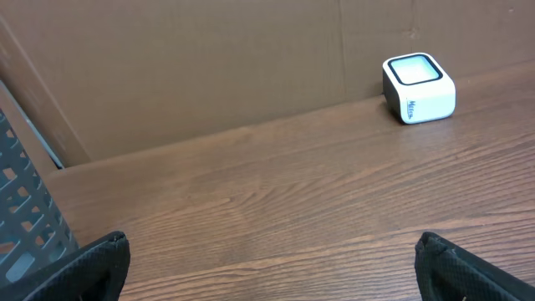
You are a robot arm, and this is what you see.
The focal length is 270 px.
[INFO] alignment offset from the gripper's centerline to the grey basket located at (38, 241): 8.2 in to the left, 4.2 in down
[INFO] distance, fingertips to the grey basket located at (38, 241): 10.2 in
